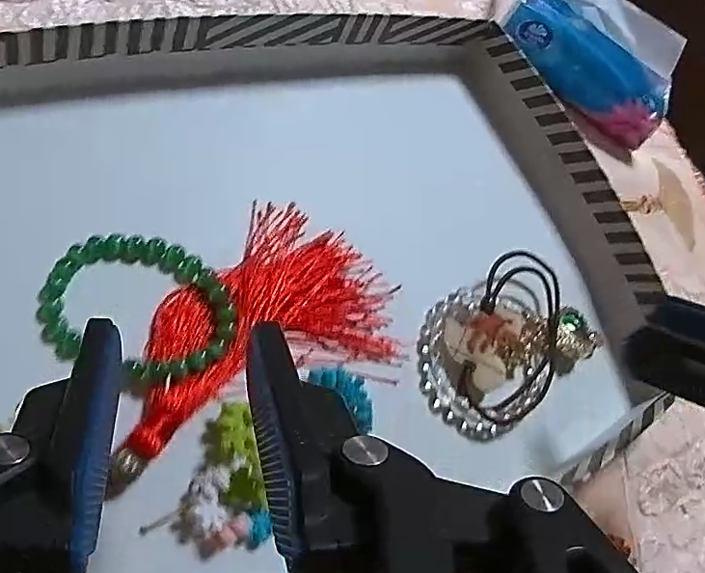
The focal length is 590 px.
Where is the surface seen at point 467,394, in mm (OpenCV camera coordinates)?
(48, 44, 238)

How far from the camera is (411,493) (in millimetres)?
77

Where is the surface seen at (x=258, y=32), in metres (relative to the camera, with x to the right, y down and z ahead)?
(-0.038, -0.112, 0.243)

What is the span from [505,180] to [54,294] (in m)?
0.230

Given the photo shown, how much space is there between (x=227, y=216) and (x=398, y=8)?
0.208 m

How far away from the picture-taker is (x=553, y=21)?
33.7cm

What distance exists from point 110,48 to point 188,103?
0.043 metres

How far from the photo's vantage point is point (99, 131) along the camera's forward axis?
0.217 metres

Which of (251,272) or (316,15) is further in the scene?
(316,15)

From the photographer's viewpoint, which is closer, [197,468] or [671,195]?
[197,468]

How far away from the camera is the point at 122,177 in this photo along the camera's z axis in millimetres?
214

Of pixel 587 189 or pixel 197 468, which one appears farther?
pixel 587 189

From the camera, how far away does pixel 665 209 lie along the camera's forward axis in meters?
0.379

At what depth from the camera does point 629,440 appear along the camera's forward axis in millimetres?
228

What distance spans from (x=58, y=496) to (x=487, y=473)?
19.2cm

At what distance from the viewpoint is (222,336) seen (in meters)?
0.199

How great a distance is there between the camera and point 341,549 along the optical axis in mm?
70

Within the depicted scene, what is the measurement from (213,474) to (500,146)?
9.16 inches

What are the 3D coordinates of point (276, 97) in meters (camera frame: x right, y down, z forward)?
(-0.034, -0.087, 0.265)

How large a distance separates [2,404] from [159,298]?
66 millimetres

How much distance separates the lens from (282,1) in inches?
12.05

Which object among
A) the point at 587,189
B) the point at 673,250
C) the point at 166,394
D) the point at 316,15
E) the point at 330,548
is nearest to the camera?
the point at 330,548

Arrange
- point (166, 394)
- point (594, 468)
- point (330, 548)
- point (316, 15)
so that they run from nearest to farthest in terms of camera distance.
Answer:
1. point (330, 548)
2. point (166, 394)
3. point (594, 468)
4. point (316, 15)
